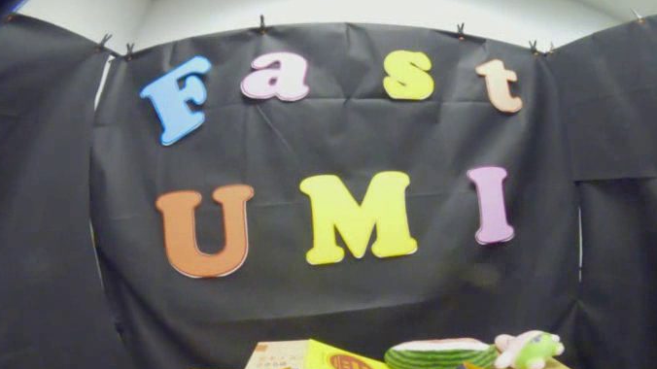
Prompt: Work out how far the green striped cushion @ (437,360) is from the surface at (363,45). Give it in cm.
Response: 121.4

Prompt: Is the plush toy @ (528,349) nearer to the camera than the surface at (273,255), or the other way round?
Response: plush toy @ (528,349)

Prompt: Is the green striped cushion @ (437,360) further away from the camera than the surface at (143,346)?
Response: No.

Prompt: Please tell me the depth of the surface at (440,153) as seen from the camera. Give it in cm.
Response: 104.2

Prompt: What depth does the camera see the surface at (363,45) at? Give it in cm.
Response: 111.6

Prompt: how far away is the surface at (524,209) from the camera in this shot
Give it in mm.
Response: 1008

